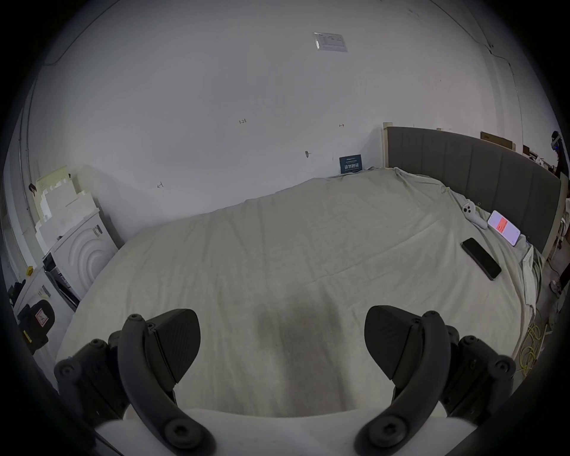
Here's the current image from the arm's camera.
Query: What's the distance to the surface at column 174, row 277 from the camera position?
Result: 0.47 metres
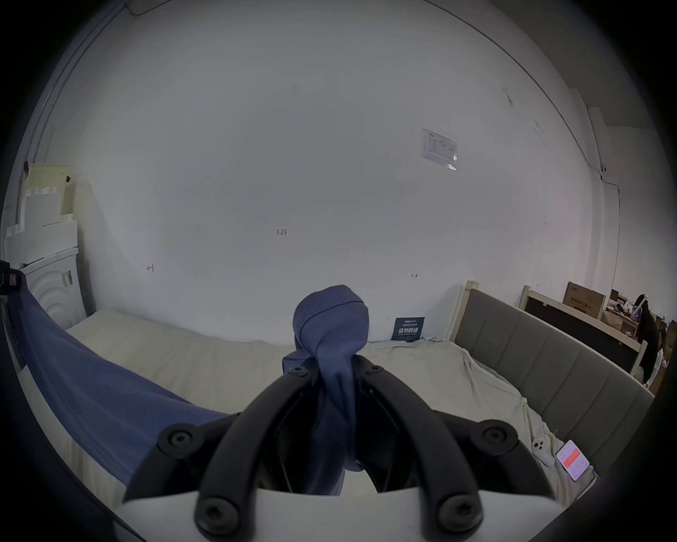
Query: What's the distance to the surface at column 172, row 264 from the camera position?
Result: 0.67 metres
